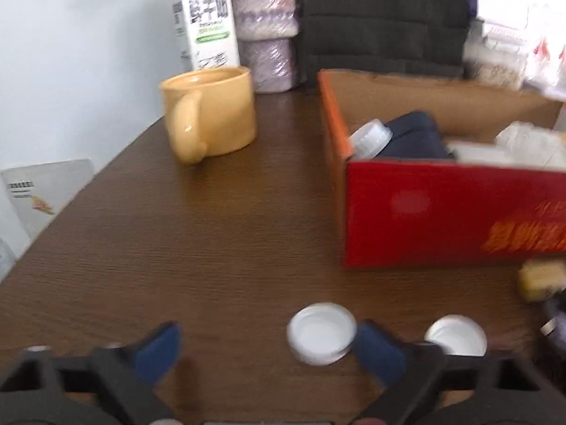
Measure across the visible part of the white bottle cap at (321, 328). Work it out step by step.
Physical size ≈ 2.9 cm
Edges: (321, 303), (321, 365)
Apparent size = 365 - 303 = 62 px
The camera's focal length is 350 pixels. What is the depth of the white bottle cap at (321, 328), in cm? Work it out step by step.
Distance = focal length * physical size / apparent size = 350 * 2.9 / 62 = 16.4 cm
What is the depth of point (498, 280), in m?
0.18
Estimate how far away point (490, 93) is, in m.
0.32
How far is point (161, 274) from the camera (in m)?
0.21
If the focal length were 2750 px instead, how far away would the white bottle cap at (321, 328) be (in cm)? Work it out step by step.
Distance = focal length * physical size / apparent size = 2750 * 2.9 / 62 = 128.6 cm
